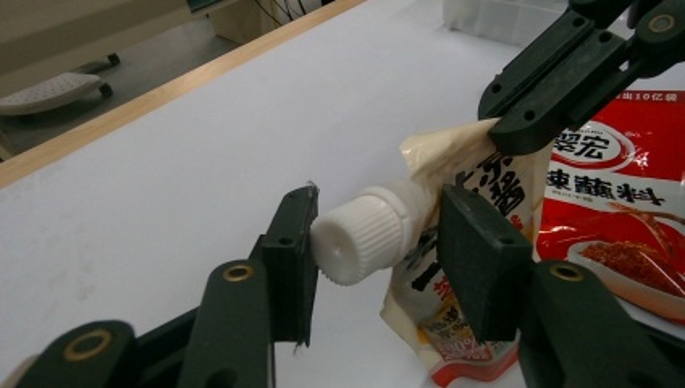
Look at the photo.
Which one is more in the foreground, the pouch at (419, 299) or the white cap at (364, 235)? The white cap is closest.
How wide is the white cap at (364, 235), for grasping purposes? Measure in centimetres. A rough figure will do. Approximately 3 centimetres.
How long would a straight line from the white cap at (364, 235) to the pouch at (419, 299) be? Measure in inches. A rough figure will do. About 2 inches apart.
